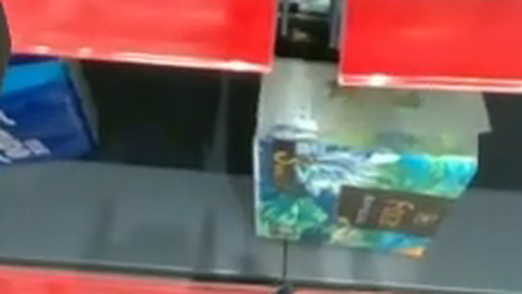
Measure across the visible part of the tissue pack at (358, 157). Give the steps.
Real size ≈ 13.8 cm
Opposite edges: (256, 145), (474, 172)
Apparent size = √((474 - 256)² + (172 - 145)²) = 220 px
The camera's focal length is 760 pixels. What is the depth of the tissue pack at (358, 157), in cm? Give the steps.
Distance = focal length · real size / apparent size = 760 · 13.8 / 220 = 47.7 cm
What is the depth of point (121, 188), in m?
0.67
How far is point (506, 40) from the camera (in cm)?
27.1
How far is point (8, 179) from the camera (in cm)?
67.3
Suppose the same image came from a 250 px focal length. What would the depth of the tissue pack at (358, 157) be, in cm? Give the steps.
Distance = focal length · real size / apparent size = 250 · 13.8 / 220 = 15.7 cm
